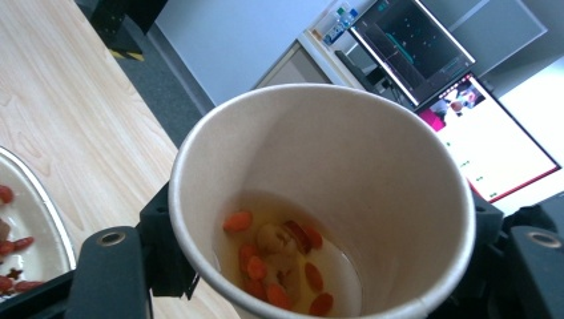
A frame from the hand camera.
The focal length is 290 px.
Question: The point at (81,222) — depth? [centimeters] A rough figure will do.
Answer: 31 centimeters

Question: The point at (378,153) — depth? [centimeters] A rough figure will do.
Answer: 10 centimeters

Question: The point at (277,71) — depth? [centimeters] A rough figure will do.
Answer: 148 centimeters

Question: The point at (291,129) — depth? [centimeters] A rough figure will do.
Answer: 11 centimeters

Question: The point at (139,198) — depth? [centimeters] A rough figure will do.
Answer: 37 centimeters

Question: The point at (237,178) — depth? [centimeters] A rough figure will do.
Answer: 10 centimeters

